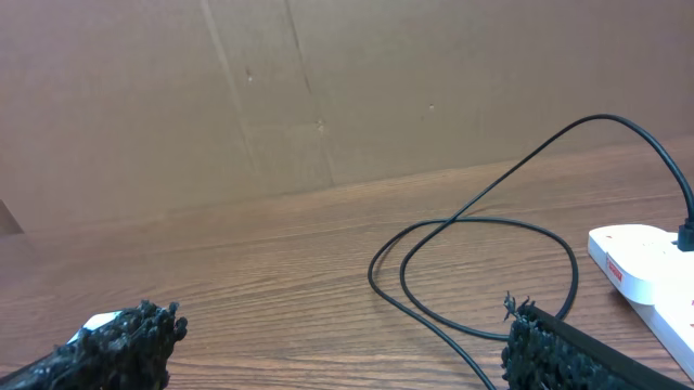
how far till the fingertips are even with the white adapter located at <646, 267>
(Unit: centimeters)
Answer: 14.6
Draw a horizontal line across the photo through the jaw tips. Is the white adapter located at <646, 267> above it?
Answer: yes
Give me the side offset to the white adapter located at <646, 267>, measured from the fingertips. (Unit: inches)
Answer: right: 9.0
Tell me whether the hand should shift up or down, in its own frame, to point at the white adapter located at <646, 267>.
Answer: down
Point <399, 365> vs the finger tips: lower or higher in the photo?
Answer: lower
